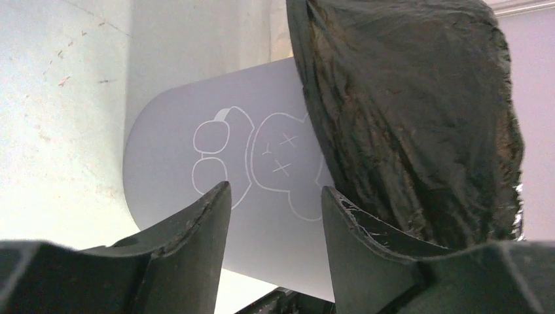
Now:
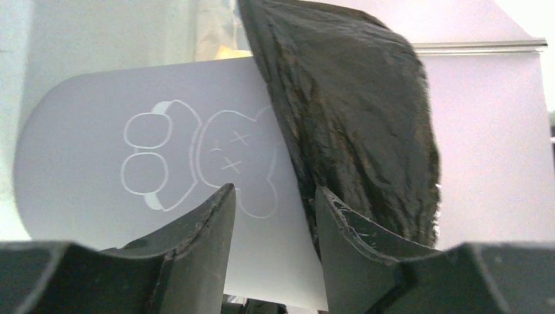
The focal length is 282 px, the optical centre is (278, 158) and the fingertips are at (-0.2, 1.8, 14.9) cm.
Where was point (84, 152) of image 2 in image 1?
[166, 159]
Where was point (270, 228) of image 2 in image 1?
[319, 230]
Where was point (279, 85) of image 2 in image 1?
[314, 85]
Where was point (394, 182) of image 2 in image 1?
[452, 182]
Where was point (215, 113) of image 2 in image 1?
[267, 116]
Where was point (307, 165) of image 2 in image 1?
[343, 166]
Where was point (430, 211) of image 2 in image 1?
[503, 218]
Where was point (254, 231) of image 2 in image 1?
[304, 232]
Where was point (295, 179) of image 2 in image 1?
[332, 181]
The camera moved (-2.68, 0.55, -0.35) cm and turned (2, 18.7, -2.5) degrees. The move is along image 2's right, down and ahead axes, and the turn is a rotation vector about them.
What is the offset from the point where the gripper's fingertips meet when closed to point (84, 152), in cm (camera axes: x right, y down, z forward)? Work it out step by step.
Same point in image 1: (166, 159)
Lens distortion: small
Without the rotation = (166, 159) rotated by (-2, -18.7, 2.5) degrees = (38, 162)
Parallax in x = 38 − 84 = -46 px
Pixels from centre = 38 − 278 = -240 px
Depth = (focal length × move right − pixels from centre × move ahead) / parallax = (282 × (-2.68) − (-240) × (-0.35)) / (-46) = (-755.76 − 84) / (-46) = -839.76 / (-46) = 18.3 cm
Right of the camera = (x − centre x) × depth / focal length = (84 − 278) × 18.3 / 282 = -12.6 cm
Down from the camera = (y − centre y) × depth / focal length = (152 − 158) × 18.3 / 282 = -0.4 cm
From the fingertips = (right, down, depth) − fingertips = (-12.6, -0.4, 18.3) − (-0.2, 1.8, 14.9) = (-12.4, -2.2, 3.4) cm
Is that point where the fingertips would close? no
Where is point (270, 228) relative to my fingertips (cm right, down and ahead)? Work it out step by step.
Same point in image 1: (319, 230)
Lens distortion: small
Without the rotation = (319, 230) rotated by (-2, -18.7, 2.5) degrees = (223, 241)
Parallax in x = 223 − 270 = -47 px
Pixels from centre = 223 − 278 = -55 px
Depth = (focal length × move right − pixels from centre × move ahead) / parallax = (282 × (-2.68) − (-55) × (-0.35)) / (-47) = (-755.76 − 19.25) / (-47) = -775.01 / (-47) = 16.5 cm
Right of the camera = (x − centre x) × depth / focal length = (270 − 278) × 16.5 / 282 = -0.5 cm
Down from the camera = (y − centre y) × depth / focal length = (228 − 158) × 16.5 / 282 = 4.1 cm
From the fingertips = (right, down, depth) − fingertips = (-0.5, 4.1, 16.5) − (-0.2, 1.8, 14.9) = (-0.3, 2.3, 1.6) cm
Is that point where the fingertips would close? no
